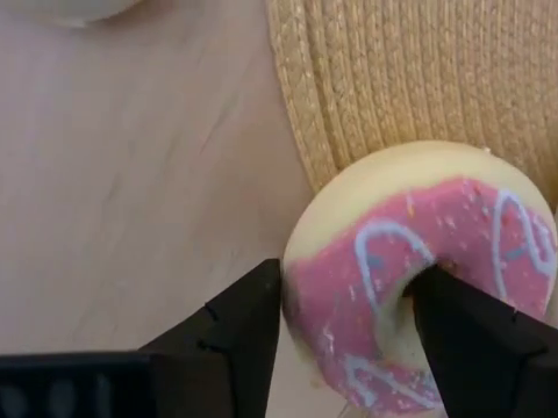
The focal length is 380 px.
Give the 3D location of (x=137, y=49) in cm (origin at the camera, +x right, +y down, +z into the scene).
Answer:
(-3.5, -4.0, 9.8)

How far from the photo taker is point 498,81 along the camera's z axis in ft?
0.345

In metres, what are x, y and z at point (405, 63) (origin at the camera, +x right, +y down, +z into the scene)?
(0.035, -0.041, 0.102)

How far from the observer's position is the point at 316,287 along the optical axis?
94 mm

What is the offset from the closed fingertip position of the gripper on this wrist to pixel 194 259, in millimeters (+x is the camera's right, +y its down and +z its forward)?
(-48, -4, 15)

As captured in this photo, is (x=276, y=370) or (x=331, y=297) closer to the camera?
(x=331, y=297)

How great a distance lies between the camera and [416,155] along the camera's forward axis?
90mm

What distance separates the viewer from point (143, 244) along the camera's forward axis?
11.9 centimetres

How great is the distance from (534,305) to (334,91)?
8.1 cm

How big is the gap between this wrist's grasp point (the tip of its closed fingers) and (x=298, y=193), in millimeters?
30

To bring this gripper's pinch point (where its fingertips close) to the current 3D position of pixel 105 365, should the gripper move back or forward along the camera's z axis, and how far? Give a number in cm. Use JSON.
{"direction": "back", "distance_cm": 7.2}

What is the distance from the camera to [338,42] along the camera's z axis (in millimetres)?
99

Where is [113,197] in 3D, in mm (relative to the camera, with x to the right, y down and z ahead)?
(-47, -3, 113)

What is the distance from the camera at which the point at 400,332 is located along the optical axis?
9.8 cm

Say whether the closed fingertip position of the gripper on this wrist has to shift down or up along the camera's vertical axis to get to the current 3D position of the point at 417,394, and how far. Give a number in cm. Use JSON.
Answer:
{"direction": "down", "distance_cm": 3.2}

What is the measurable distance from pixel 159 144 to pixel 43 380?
80 millimetres

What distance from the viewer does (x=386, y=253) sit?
0.289 ft

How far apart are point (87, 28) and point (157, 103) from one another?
0.023m

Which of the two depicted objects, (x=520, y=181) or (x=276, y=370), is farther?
(x=276, y=370)

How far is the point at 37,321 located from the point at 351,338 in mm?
100

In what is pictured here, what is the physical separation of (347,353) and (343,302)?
16mm

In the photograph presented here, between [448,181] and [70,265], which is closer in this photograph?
[448,181]

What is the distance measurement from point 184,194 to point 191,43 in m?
0.041

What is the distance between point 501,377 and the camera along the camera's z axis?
0.198 feet

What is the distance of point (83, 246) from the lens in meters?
0.118
